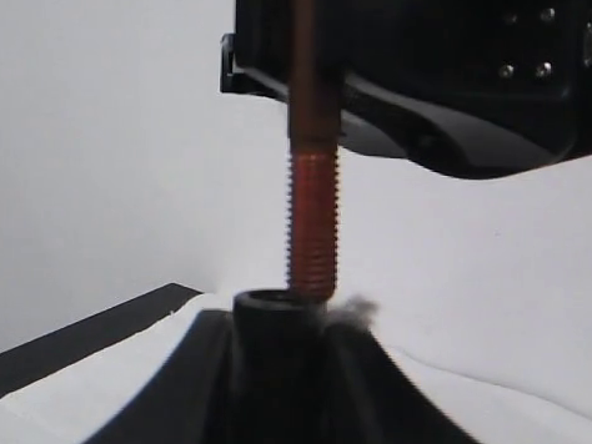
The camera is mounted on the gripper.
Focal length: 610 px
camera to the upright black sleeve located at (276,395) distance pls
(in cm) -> 10.4
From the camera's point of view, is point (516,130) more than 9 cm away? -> Yes.
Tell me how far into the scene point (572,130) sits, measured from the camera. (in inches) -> 5.4
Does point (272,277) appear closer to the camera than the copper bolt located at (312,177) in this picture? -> No.
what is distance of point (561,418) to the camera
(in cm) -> 70.4
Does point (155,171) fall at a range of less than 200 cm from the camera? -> Yes.
